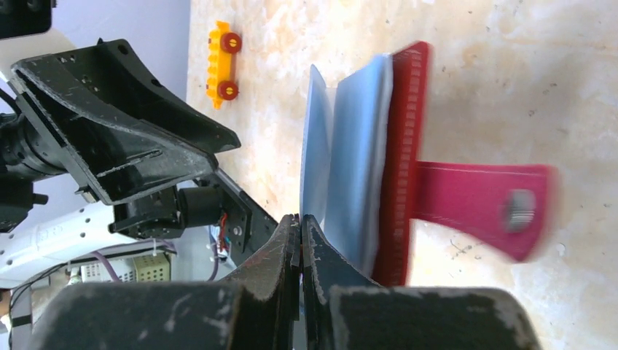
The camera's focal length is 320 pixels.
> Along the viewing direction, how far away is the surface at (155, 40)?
64.3 cm
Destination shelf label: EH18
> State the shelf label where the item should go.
The item should go to the shelf labeled EH18.
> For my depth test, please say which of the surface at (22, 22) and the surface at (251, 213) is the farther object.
the surface at (251, 213)
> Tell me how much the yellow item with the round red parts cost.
Can't tell from the photo.
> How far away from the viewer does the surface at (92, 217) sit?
41.0 cm
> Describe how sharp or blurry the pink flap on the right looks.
The pink flap looks blurry, especially toward its outer end.
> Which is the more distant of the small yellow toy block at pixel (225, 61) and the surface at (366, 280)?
the small yellow toy block at pixel (225, 61)
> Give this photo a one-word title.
Robotics
